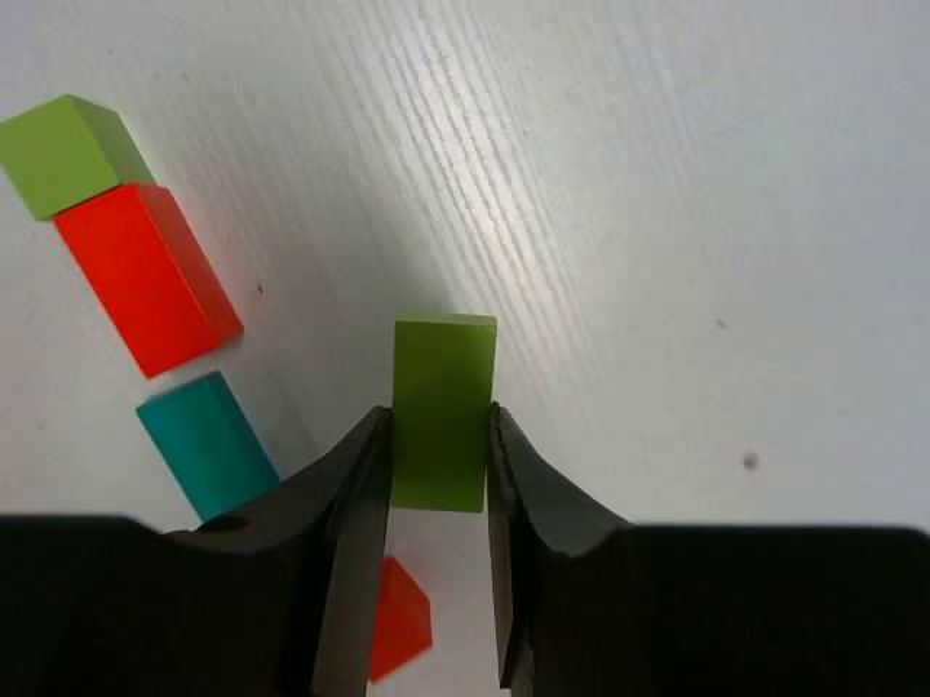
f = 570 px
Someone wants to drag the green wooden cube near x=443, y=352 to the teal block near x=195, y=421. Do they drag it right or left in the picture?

left

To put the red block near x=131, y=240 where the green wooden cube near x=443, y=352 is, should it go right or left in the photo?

right

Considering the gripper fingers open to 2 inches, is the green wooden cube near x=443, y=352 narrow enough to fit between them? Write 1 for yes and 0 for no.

1

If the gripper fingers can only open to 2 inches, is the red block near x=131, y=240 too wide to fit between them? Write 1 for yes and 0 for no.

0

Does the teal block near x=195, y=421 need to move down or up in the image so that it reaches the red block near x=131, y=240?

up

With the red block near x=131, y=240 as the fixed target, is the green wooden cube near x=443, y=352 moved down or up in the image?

up

